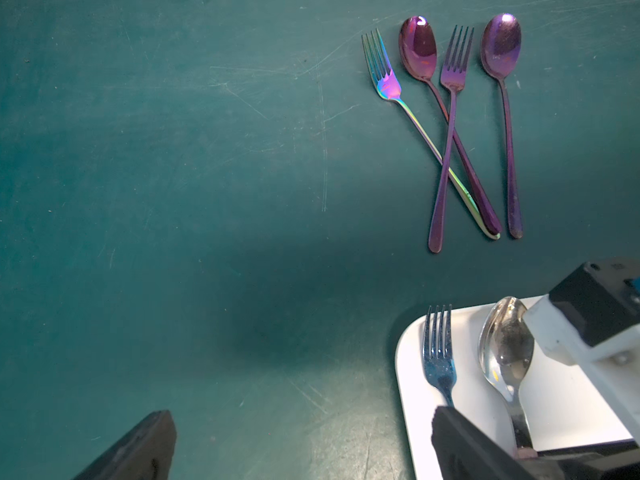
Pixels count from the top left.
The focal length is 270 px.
what's the real distance the point at x=136, y=223 to the point at x=535, y=52
Reply in plain English.
=> A string stretched from the point at x=136, y=223 to the point at x=535, y=52 would measure 41.3 cm.
Work out how far the point at x=290, y=158 is from the camera's viewpoint. Reply in plain English.
=> By my estimate, the point at x=290, y=158 is 24.3 cm from the camera.
Quick one: depth of the point at x=324, y=245? Reply in plain English.
=> In this image, the depth of the point at x=324, y=245 is roughly 22.4 cm.
Estimate how far from the lens the point at x=535, y=52 is. Reply in plain English.
=> Measured from the camera, the point at x=535, y=52 is 28.6 cm away.
What is the depth value of the point at x=219, y=395? Reply in plain English.
=> The distance from the camera to the point at x=219, y=395 is 19.2 cm.
